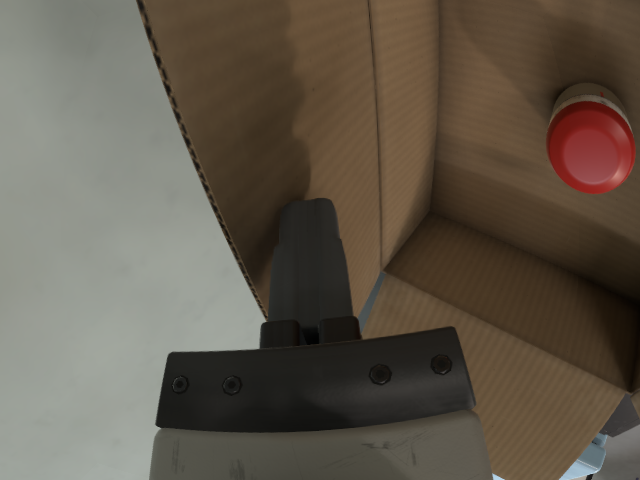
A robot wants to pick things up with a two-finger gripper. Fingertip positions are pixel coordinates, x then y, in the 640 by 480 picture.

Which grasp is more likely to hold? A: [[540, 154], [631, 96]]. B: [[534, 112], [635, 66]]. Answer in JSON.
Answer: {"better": "A", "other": "slips"}

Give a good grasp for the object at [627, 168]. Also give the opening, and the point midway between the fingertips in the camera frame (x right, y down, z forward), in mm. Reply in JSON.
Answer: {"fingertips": [[566, 185], [621, 80]], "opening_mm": 90, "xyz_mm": [180, -67, 156]}

